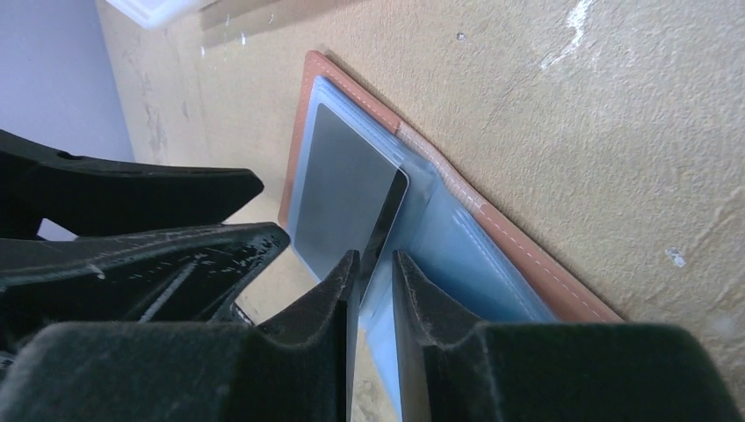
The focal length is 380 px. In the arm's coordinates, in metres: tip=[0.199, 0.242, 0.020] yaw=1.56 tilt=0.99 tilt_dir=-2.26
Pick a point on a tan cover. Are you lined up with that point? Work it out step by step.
Tan cover: at (573, 302)
Going straight down, the gripper lands at: (383, 253)
Error right in the picture ≈ 0.071 m
Error up in the picture ≈ 0.009 m (as if seen from straight overhead; perspective puts the point's pixel below the landing spot)
Picture right, in the arm's axes = (cos(yaw), sin(yaw)) = (cos(1.56), sin(1.56)) = (0.011, 1.000)
Picture up, in the arm's axes = (-sin(yaw), cos(yaw)) = (-1.000, 0.011)
Move = error right × picture right + error up × picture up = 0.071 × (0.011, 1.000) + 0.009 × (-1.000, 0.011) = (-0.008, 0.071) m
New position = tip + move = (0.199, 0.242) + (-0.008, 0.071) = (0.191, 0.313) m
Length of the move = √((-0.008)² + 0.071²) = 0.071 m
Lined up (within 0.02 m)? 0.071 ≥ 0.02, so no
